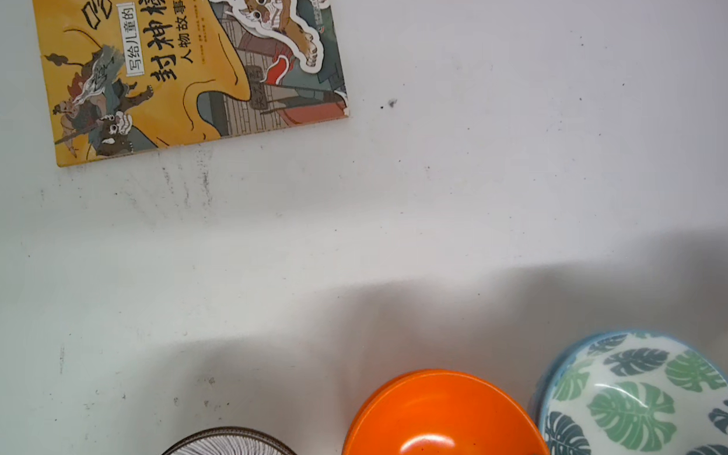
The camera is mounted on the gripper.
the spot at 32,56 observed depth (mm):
310
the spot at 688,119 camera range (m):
0.353
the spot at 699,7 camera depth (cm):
38.1
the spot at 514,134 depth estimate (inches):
13.2
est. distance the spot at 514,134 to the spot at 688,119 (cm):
14.8
